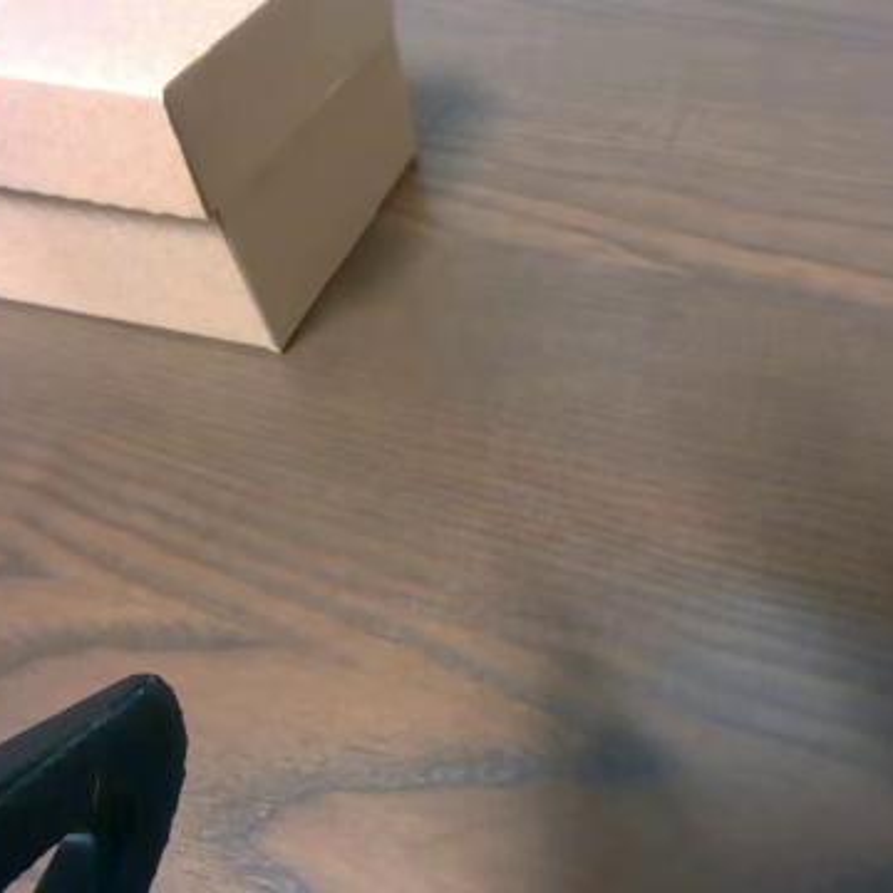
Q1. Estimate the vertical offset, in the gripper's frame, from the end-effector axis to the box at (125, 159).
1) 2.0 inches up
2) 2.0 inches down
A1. 1

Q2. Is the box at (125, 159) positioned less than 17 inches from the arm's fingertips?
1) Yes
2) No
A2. 1

